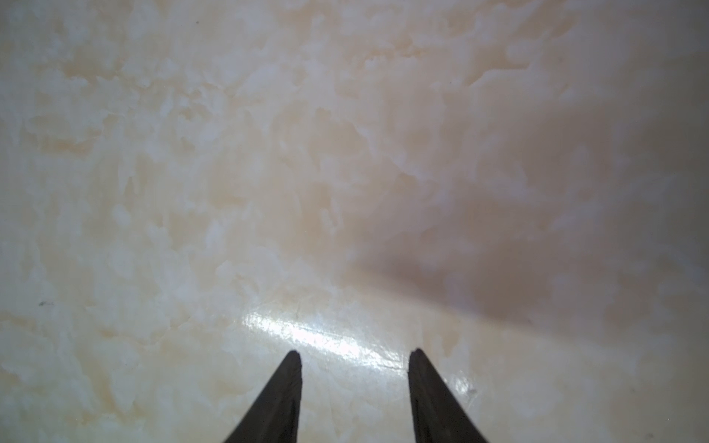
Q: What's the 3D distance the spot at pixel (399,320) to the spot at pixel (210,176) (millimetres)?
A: 140
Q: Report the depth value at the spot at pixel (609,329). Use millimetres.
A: 116
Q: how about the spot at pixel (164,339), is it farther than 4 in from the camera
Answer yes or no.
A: Yes.
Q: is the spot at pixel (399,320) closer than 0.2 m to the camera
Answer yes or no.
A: Yes.
